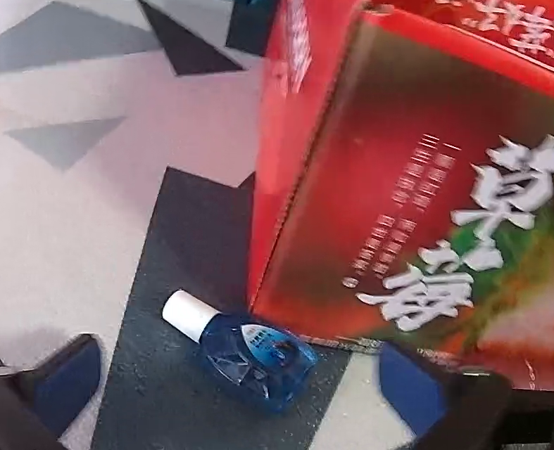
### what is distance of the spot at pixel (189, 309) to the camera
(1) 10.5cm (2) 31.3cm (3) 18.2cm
(3)

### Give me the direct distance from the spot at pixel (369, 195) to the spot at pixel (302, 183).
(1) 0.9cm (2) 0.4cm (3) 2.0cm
(3)

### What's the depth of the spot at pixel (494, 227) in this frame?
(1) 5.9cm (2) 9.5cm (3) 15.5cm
(3)

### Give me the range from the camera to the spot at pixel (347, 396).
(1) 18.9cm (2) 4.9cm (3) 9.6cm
(1)

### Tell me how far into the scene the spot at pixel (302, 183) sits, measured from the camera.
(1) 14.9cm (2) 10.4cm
(1)

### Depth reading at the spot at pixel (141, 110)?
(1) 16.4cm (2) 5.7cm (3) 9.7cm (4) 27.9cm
(4)

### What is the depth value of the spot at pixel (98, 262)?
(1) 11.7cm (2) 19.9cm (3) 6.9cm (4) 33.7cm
(2)

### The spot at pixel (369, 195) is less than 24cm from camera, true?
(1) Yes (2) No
(1)

